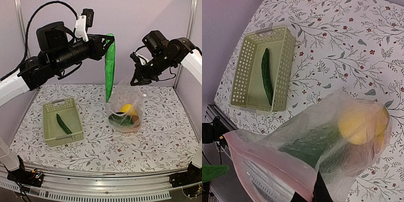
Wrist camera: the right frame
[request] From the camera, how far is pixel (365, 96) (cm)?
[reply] From the lens, pixel (365, 96) is about 37.7 centimeters away.
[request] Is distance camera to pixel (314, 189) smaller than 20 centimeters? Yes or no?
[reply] Yes
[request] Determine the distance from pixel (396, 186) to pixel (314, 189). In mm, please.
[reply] The 3D distance between pixel (396, 186) and pixel (314, 189) comes to 408 millimeters.
